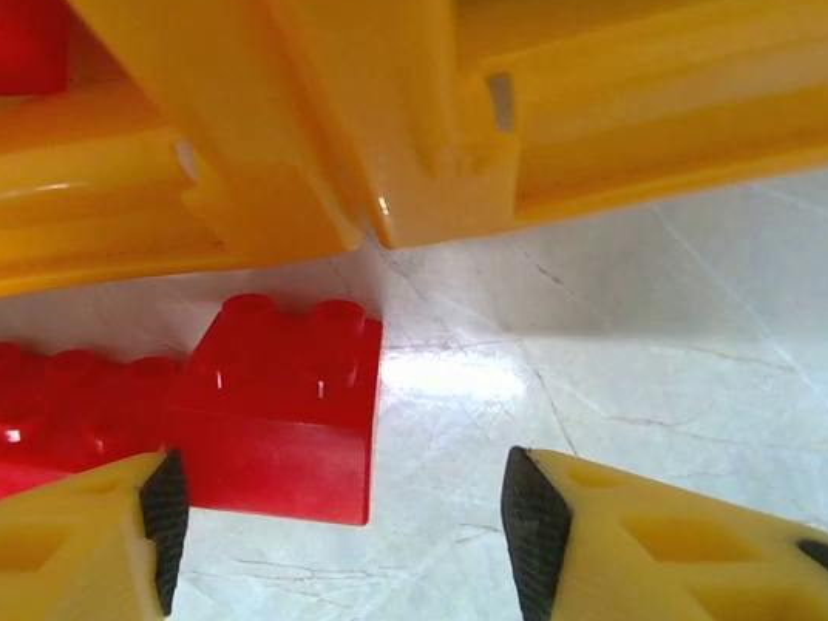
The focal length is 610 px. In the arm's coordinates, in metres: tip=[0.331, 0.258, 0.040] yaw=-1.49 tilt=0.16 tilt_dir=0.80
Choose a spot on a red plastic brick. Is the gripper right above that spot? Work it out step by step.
Red plastic brick: pixel (271, 407)
Where the gripper would land: (344, 481)
Offset right in the picture ~ -0.011 m
Offset up in the picture ~ 0.011 m
Picture right, in the arm's axes = (cos(yaw), sin(yaw)) = (cos(-1.49), sin(-1.49)) = (0.081, -0.997)
Picture up, in the arm's axes = (-sin(yaw), cos(yaw)) = (0.997, 0.081)
Move = offset right * picture right + offset up * picture up = -0.011 * (0.081, -0.997) + 0.011 * (0.997, 0.081) = (0.010, 0.012) m
Target = tip + move = (0.331, 0.258) + (0.010, 0.012) = (0.341, 0.270) m
Distance to move = sqrt(0.010**2 + 0.012**2) = 0.016 m
Lined up (within 0.02 m)? 0.016 < 0.02, so yes
